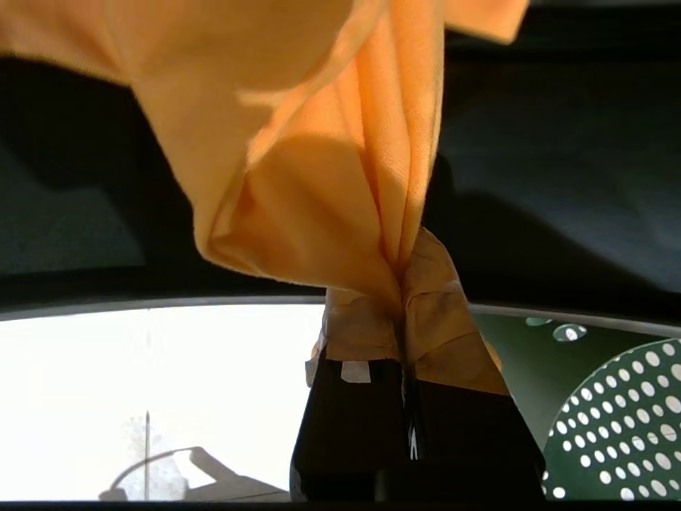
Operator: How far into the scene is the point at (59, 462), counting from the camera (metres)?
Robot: Estimated at 0.492 metres.
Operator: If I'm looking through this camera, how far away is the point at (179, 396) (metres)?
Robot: That's 0.514 metres.
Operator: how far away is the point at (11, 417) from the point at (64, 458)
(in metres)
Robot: They're about 0.070 metres apart.
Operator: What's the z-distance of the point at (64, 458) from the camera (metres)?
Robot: Looks like 0.493 metres.
